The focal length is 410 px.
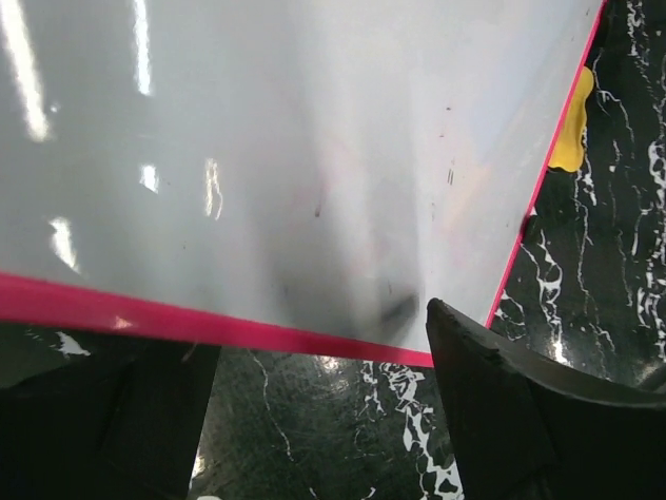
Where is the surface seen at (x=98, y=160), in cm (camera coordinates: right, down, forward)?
(-3.5, -1.3, 6.1)

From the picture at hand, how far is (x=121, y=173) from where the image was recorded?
0.064 meters

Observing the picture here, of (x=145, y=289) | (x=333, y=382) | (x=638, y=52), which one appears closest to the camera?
(x=145, y=289)

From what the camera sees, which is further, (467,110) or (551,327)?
(551,327)

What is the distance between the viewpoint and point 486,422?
96mm

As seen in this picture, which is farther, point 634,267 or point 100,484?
point 634,267

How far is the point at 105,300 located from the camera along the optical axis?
0.215ft

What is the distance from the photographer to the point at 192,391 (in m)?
0.112

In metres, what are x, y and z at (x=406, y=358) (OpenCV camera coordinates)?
(0.028, 0.042, 0.159)

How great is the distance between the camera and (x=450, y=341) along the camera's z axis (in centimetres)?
12.0

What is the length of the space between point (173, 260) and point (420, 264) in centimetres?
9.7

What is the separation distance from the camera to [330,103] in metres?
0.092

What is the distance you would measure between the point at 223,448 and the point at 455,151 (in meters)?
0.191

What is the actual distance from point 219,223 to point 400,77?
66mm

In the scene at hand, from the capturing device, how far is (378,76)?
10.3cm

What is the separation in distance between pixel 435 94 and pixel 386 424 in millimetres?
209

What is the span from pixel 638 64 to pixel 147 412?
0.430 metres

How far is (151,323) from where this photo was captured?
0.237 ft

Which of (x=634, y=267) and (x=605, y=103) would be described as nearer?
(x=605, y=103)

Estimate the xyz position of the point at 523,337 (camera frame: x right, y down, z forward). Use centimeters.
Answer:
(14.2, 6.5, 30.4)

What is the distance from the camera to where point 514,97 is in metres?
0.182

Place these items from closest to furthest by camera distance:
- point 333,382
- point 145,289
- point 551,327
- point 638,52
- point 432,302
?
1. point 145,289
2. point 432,302
3. point 333,382
4. point 551,327
5. point 638,52

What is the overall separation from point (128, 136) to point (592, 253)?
361mm
